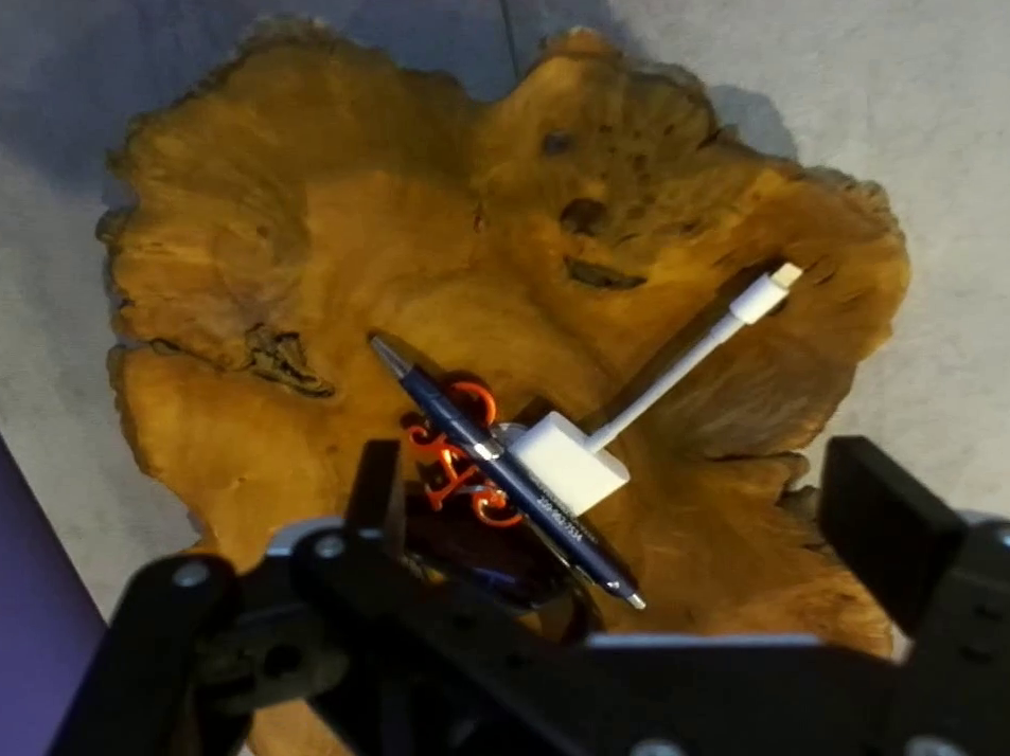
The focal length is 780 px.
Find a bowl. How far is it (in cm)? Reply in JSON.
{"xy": [406, 270], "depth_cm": 24.4}
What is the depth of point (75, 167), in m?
0.262
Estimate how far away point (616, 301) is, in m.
0.239
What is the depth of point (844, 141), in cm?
24.1
